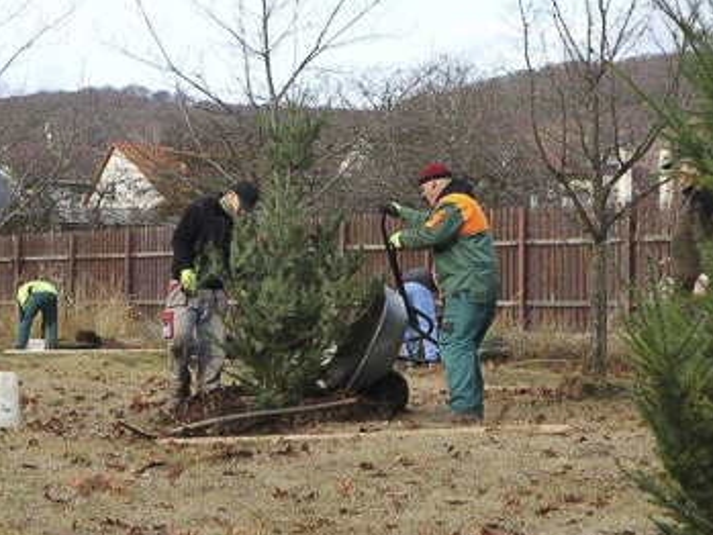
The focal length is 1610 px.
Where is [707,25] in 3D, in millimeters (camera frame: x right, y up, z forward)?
(1235, 851, 5667)

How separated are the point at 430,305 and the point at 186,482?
9019 millimetres

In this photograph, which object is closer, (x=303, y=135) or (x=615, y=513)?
(x=615, y=513)

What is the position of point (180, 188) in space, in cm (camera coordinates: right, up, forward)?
(-363, 162, 3314)

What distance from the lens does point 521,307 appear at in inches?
926

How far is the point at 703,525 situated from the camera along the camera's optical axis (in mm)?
5664

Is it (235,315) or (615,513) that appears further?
(235,315)

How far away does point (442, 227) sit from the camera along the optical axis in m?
12.0

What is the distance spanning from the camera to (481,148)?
3947 cm

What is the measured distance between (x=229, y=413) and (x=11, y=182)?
2045 cm

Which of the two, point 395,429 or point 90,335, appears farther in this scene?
point 90,335

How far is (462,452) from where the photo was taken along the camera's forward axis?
34.2ft

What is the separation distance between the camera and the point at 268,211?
40.6ft

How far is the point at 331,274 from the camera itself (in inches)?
496

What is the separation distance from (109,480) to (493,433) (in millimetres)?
3003

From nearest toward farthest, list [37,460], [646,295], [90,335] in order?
[646,295] < [37,460] < [90,335]

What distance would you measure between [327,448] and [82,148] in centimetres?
3297

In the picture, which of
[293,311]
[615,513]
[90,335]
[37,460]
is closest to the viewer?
[615,513]

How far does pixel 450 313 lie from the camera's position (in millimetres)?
12170

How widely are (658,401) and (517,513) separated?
9.93 feet

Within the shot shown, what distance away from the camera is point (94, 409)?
13.7 m

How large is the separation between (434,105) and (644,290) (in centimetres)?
3514

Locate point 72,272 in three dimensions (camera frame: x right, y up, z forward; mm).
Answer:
(-5501, -99, 31126)
